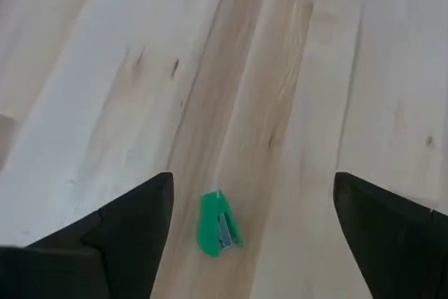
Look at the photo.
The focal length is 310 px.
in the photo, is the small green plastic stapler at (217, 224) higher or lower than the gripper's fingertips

lower

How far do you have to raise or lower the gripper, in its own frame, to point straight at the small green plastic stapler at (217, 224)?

down by 0.064 m

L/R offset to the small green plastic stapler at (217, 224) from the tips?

left by 0.017 m

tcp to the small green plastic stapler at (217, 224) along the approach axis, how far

0.063 m

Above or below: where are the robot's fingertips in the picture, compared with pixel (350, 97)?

below

